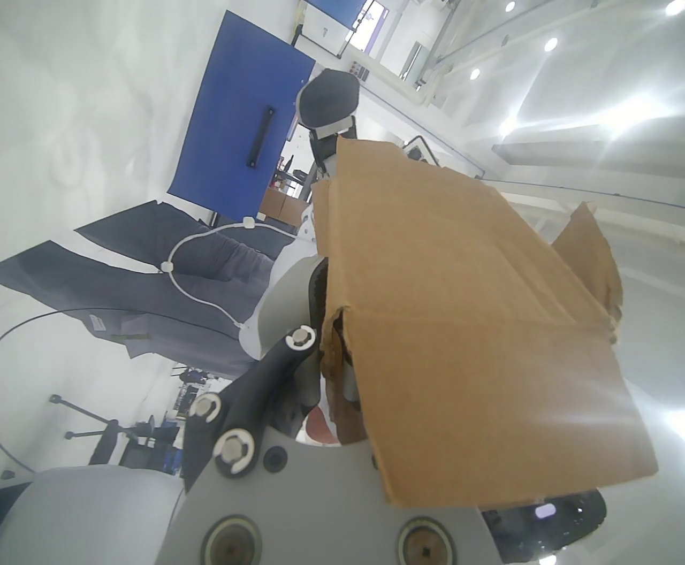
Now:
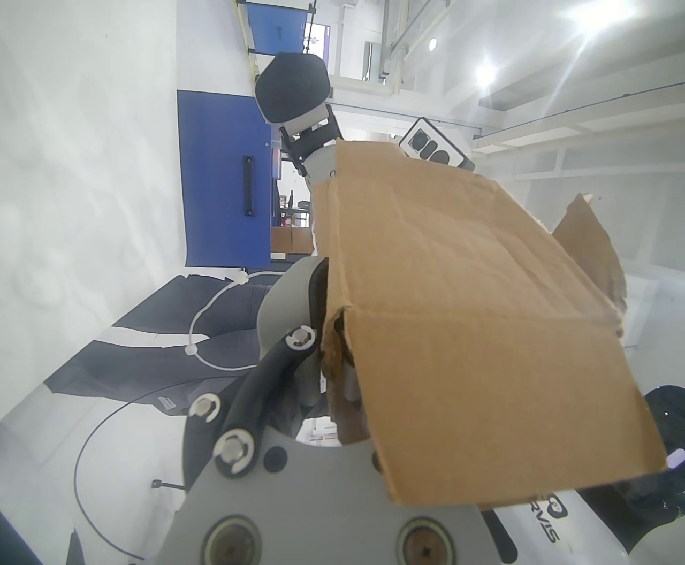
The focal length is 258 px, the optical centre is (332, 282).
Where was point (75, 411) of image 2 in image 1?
out of view
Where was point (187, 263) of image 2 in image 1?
[170, 190]
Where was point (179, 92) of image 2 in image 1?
[227, 12]
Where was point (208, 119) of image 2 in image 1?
[245, 52]
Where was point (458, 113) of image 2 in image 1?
[471, 148]
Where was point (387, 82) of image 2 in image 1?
[421, 91]
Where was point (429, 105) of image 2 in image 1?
[449, 130]
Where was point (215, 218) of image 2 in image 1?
[215, 155]
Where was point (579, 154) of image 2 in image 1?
[555, 229]
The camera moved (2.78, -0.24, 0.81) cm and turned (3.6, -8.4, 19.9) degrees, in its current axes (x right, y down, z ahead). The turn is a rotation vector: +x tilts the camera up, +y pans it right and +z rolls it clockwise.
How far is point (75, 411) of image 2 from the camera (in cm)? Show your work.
Same point in image 1: out of view, so can't triangulate
Depth by eye ≈ 100.8 cm
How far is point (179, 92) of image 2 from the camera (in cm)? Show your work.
Same point in image 1: (227, 12)
Lens distortion: too large to triangulate
Depth by eye ≈ 53.1 cm
